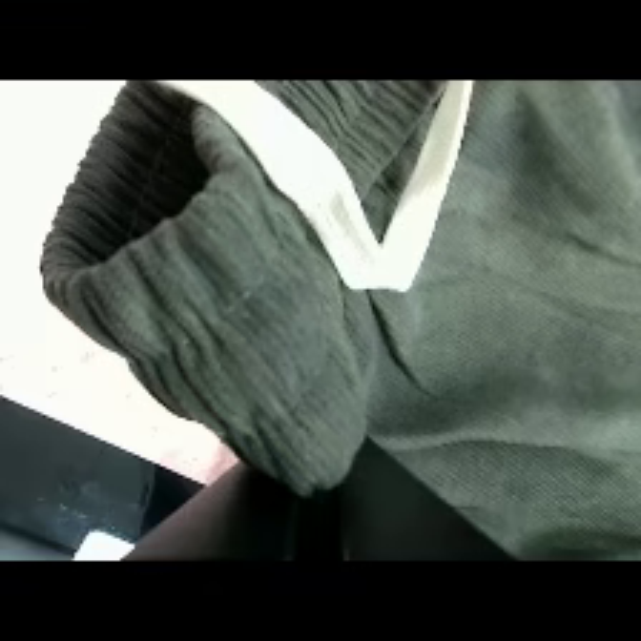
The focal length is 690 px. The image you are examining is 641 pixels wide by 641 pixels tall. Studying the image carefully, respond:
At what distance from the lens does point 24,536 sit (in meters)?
0.22

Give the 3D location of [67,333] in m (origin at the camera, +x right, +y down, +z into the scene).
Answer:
(-0.069, 0.001, 0.206)

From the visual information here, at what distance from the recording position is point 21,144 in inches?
7.49

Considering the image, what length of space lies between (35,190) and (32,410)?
0.07 meters

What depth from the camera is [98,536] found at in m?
0.23

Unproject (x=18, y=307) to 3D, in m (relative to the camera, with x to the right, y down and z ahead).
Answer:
(-0.083, -0.007, 0.202)

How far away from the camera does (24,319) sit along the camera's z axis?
20.3 cm

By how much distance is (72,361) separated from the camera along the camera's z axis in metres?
0.21

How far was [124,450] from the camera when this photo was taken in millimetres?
219

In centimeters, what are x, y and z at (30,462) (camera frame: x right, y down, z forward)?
(-8.4, 4.1, 21.5)

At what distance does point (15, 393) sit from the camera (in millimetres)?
209

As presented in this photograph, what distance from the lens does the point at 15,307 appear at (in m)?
0.20

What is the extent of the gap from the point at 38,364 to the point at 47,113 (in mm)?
73

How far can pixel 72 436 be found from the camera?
21.5cm
